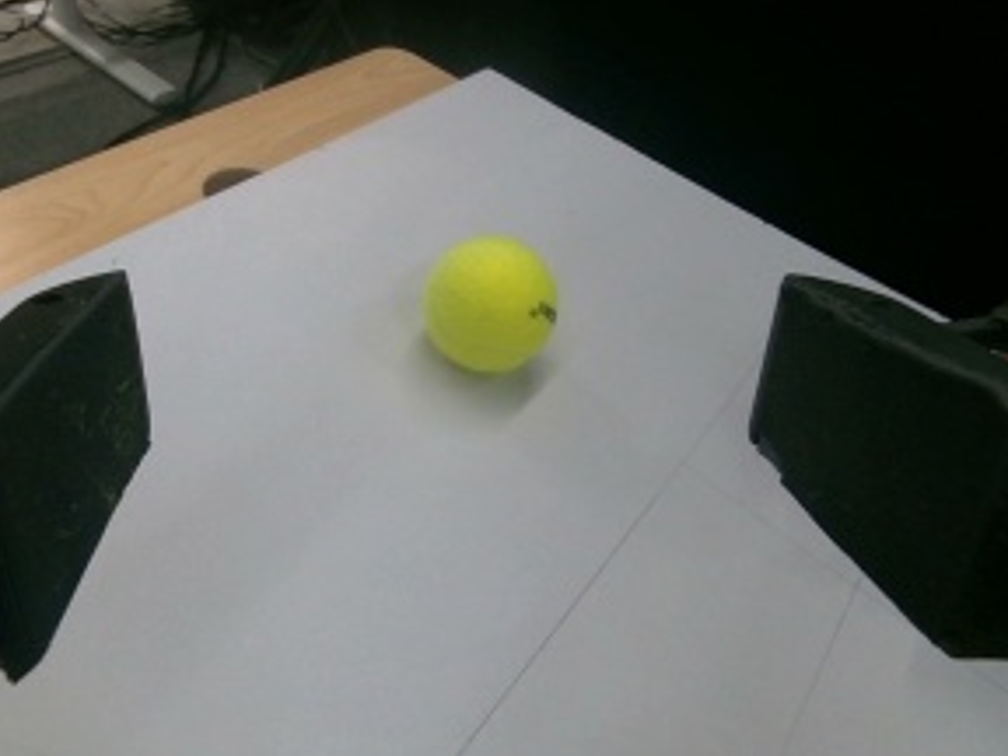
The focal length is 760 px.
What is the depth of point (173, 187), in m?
0.49
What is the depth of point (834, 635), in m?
0.33
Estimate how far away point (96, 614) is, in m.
0.28
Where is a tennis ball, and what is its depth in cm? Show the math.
Position in the image: (491, 285)
Opposite edges: (490, 236), (490, 372)
Span in the image = 372 - 236 = 136 px
Physical span: about 6.5 cm
Distance from the camera = focal length * physical span / span in the image = 760 * 6.5 / 136 = 36.3 cm
